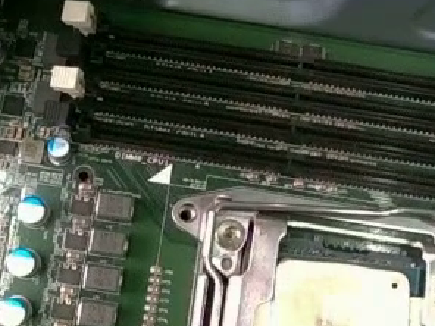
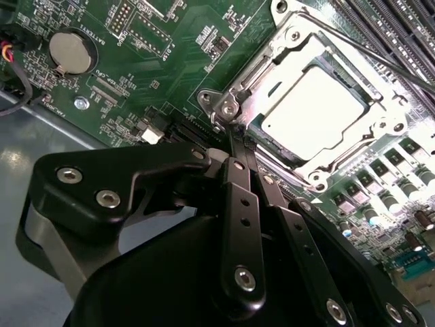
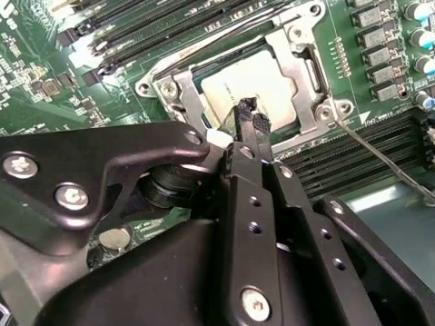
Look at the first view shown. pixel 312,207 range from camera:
175 mm.
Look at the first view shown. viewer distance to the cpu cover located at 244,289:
164 mm.
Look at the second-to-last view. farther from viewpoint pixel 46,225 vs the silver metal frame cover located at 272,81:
The silver metal frame cover located at 272,81.
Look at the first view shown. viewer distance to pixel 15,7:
177 mm.
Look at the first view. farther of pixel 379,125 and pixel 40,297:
Pixel 379,125.
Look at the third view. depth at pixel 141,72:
183 mm.
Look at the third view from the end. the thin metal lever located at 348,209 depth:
180 mm.
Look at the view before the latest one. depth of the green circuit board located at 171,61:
136 mm.
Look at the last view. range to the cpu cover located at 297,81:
179 mm.
